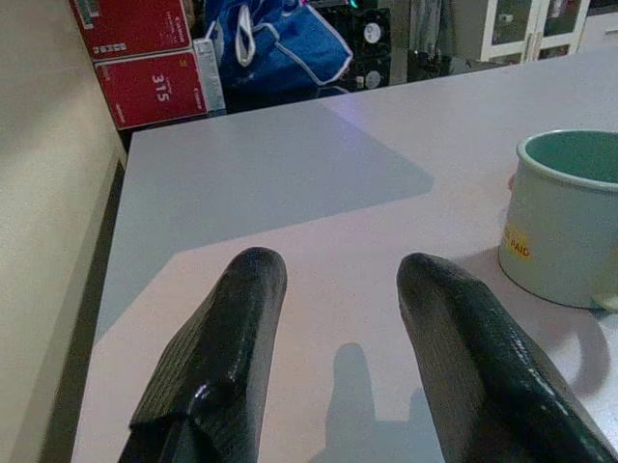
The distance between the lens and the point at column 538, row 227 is 218 mm.
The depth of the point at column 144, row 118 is 659 mm.
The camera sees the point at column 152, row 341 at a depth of 239 mm.
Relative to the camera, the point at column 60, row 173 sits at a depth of 361 mm.
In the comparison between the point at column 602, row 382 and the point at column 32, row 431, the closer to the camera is the point at column 602, row 382.
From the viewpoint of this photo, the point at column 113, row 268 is 307 mm away.
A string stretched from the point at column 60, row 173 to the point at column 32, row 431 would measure 230 mm.
